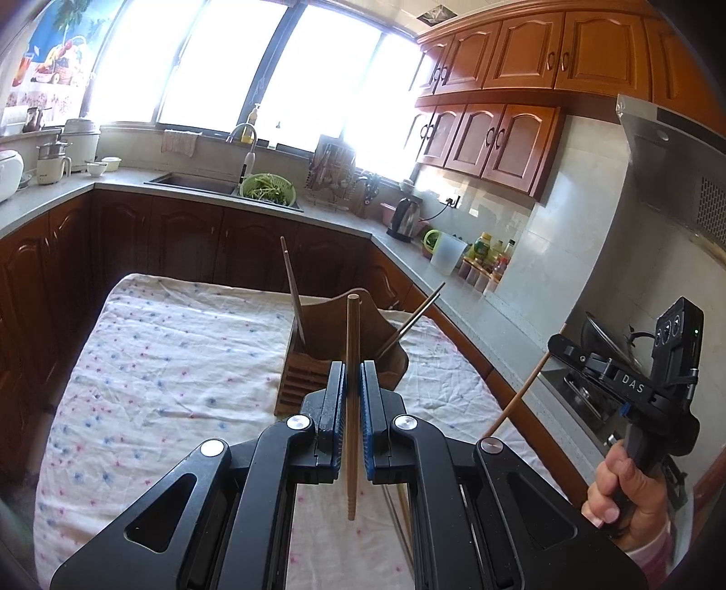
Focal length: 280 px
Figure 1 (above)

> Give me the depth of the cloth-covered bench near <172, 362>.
13.6 inches
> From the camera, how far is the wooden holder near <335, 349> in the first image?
14.5 inches
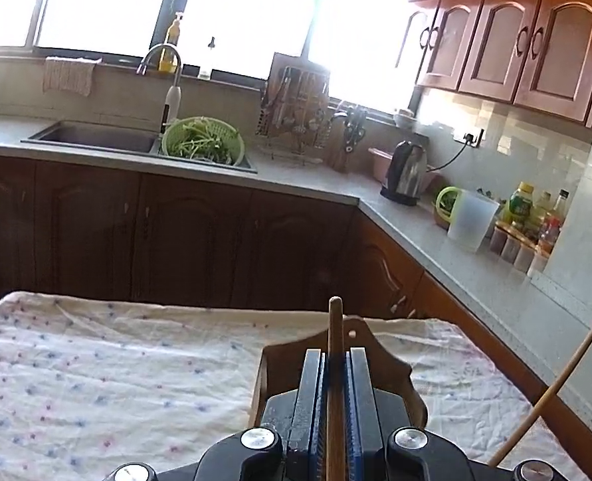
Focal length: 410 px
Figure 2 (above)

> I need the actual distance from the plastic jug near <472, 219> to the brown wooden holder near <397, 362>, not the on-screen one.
34.2 inches
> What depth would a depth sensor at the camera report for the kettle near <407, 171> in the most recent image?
56.3 inches
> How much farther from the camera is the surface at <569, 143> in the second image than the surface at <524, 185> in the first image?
10.9 inches
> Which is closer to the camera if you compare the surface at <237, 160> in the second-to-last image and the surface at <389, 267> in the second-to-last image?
the surface at <389, 267> in the second-to-last image
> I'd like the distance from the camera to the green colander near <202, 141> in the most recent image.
55.9 inches
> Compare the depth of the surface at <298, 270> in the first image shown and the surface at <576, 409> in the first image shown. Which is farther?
the surface at <298, 270> in the first image shown
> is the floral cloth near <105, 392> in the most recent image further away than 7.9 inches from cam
yes
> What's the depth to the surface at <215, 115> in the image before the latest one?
55.1 inches
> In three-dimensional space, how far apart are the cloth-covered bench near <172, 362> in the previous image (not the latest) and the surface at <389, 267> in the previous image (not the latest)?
37.4 inches
